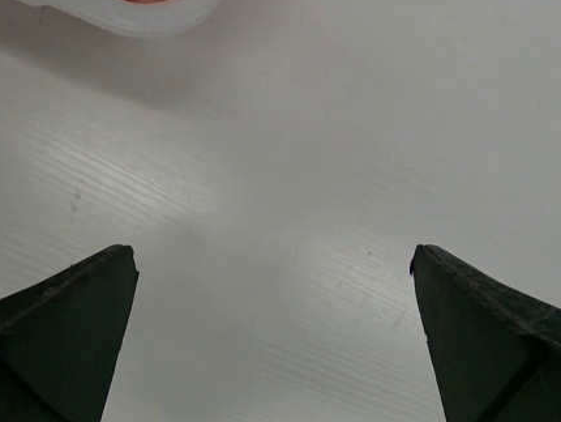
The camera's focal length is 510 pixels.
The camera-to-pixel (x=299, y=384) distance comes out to 31.3 cm.
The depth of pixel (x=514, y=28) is 35.2 cm.
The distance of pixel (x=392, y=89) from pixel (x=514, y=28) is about 10.8 cm.
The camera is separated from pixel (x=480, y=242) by 33.8 cm.
